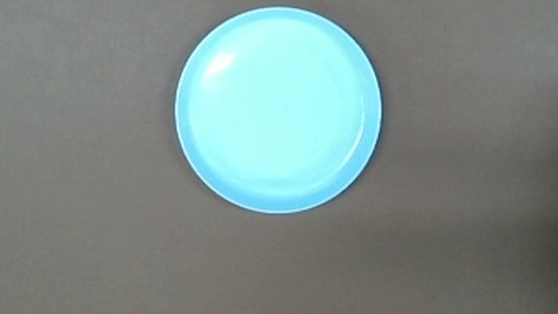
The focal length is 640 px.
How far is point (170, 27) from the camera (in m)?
0.590
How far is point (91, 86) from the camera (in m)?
0.594
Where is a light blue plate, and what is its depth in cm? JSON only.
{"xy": [276, 96], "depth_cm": 59.0}
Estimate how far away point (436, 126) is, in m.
0.599
